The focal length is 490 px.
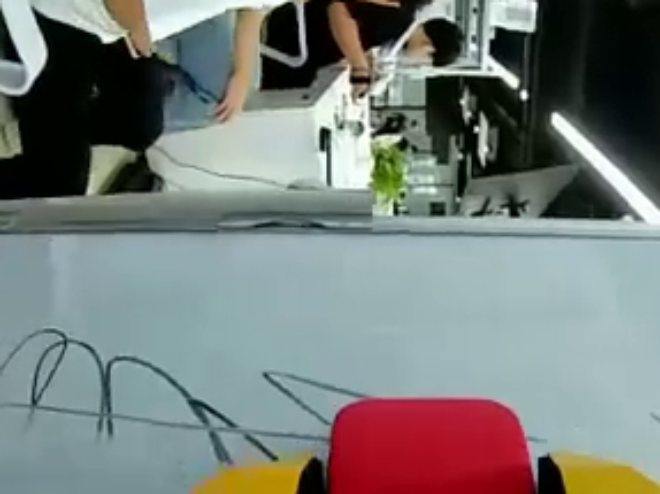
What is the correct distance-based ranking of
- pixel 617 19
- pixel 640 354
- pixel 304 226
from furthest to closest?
pixel 617 19 → pixel 304 226 → pixel 640 354

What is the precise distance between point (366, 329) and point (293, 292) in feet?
0.14

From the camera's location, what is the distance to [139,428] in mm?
146

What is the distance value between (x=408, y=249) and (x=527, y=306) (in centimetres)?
7.0

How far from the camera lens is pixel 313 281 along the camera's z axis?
220mm

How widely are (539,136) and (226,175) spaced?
362.3 cm

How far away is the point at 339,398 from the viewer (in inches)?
6.06

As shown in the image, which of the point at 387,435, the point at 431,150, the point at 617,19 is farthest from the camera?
the point at 431,150

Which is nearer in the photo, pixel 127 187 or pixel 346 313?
pixel 346 313

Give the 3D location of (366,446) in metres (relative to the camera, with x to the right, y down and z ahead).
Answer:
(0.008, 0.048, 0.110)

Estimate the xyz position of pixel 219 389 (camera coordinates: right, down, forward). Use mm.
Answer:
(-39, 49, 161)

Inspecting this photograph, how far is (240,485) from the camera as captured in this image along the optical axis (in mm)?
93

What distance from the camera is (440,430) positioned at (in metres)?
0.12

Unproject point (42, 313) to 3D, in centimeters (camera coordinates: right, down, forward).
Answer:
(-14.3, 3.2, 20.8)

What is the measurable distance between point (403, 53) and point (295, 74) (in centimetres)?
50.4

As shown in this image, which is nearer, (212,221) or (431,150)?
(212,221)

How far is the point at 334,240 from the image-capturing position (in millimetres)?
254

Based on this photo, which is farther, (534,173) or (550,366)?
(534,173)

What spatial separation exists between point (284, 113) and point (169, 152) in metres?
0.51

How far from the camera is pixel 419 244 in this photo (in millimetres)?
244

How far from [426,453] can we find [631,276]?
154mm

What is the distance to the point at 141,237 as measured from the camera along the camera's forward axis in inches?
10.79

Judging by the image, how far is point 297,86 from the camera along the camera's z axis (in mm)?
2138
